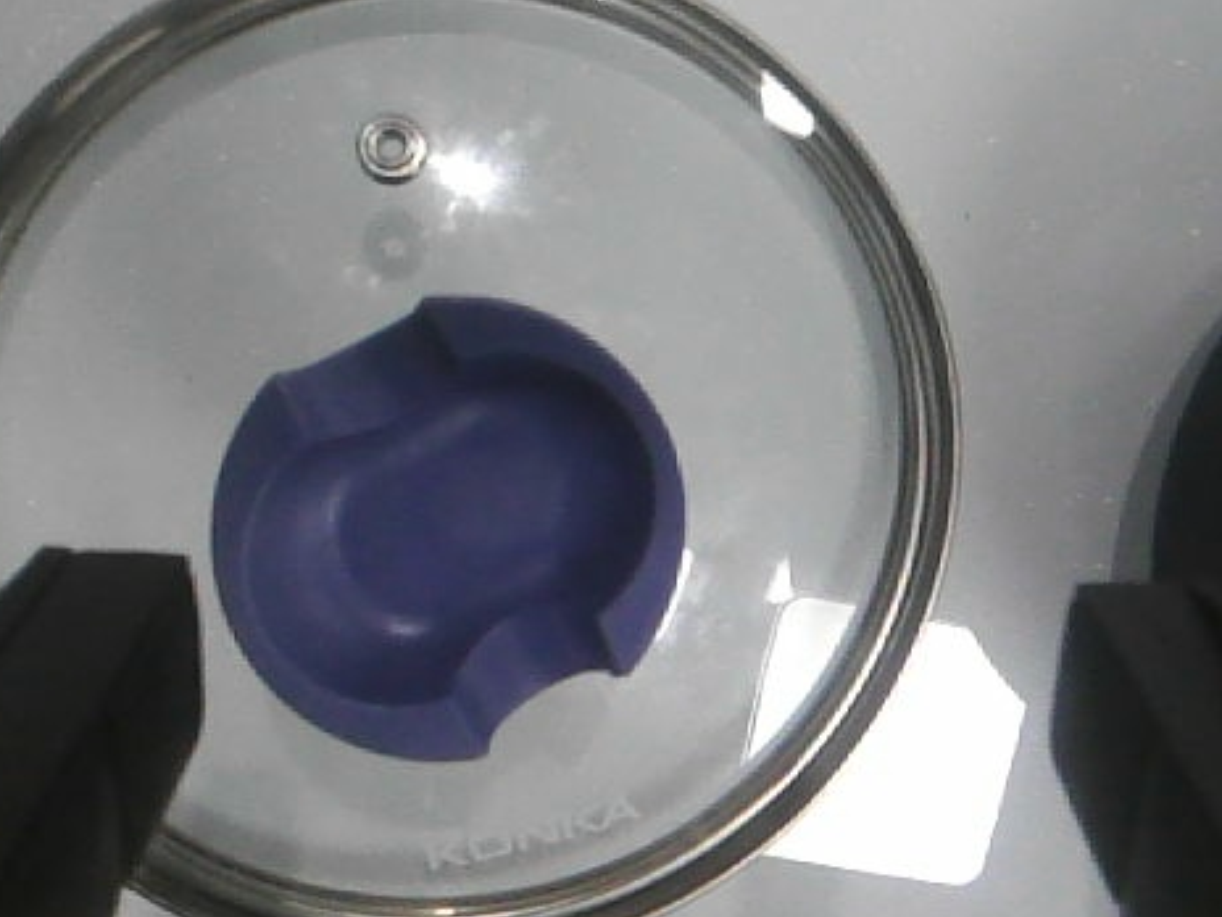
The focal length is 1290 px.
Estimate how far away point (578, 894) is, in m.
0.23
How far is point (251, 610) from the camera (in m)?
0.17
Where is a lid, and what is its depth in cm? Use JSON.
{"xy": [456, 164], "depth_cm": 22.0}
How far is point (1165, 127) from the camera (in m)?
0.24
